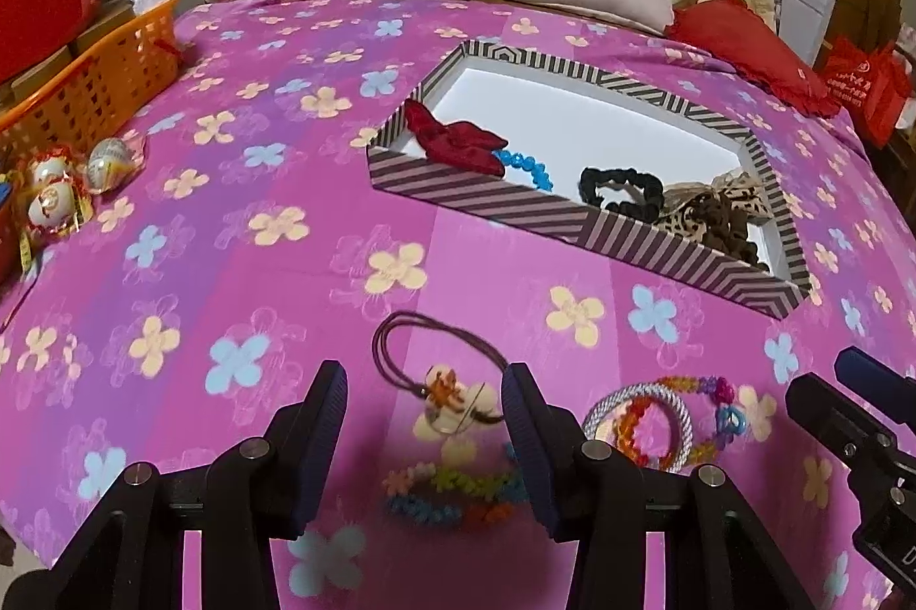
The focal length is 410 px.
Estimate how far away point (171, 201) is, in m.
0.28
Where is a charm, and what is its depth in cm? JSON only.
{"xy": [434, 374], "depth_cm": 19.4}
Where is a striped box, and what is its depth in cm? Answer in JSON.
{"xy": [480, 199], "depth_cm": 24.9}
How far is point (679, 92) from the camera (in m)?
0.42
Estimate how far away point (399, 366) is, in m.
0.20
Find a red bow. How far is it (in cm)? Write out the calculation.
Location: (457, 139)
Opposite edges: (406, 123), (500, 161)
Apparent size = sqrt((500 - 406)**2 + (161 - 123)**2) = 101 px
True size ~ 6.1 cm
Depth = focal length * true size / apparent size = 410 * 6.1 / 101 = 24.8 cm
